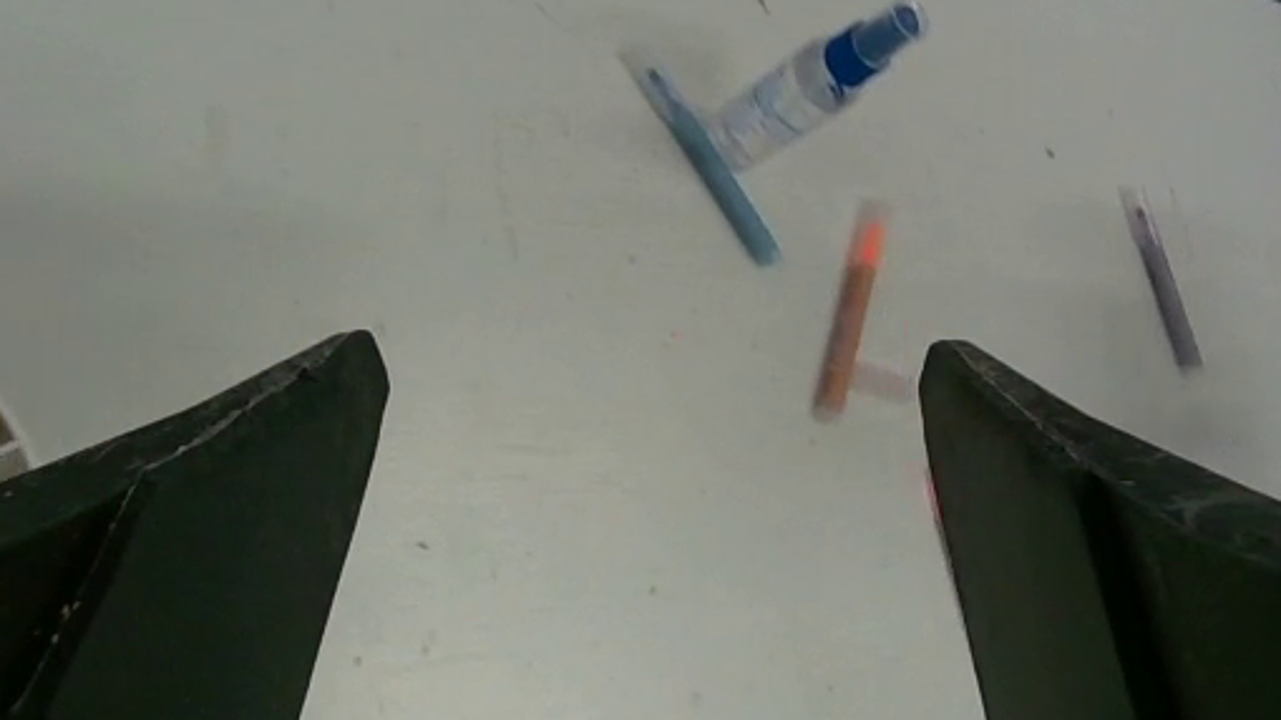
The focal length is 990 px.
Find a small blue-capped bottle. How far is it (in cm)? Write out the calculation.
Location: (821, 76)
Edge pixels: (800, 51), (839, 107)
Apparent span = √((839 - 800)² + (107 - 51)²) = 68 px
Physical span ≈ 2.8 cm
Depth = focal length · physical span / apparent span = 990 · 2.8 / 68 = 40.8 cm
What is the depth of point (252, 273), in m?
0.357
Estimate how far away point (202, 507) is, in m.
0.097
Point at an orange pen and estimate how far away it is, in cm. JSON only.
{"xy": [867, 245], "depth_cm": 49.4}
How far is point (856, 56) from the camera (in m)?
0.387
